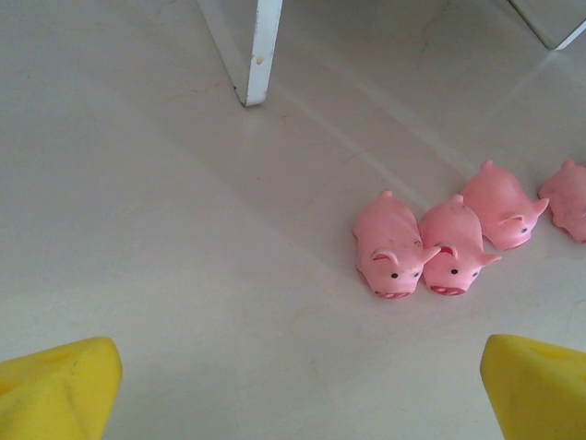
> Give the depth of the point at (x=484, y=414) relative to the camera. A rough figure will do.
Roughly 166 mm.
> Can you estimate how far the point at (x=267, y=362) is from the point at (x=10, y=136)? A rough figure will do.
Roughly 159 mm.
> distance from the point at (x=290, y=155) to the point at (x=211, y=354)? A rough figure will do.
Roughly 110 mm.
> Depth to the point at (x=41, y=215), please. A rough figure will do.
Roughly 158 mm.
